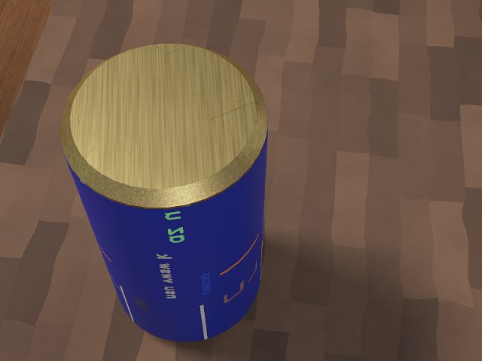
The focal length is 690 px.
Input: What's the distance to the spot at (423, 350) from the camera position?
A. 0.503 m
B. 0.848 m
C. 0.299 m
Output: C
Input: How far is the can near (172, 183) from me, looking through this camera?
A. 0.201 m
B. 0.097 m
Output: A
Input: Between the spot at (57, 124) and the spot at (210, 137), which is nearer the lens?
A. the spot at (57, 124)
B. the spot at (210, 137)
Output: B
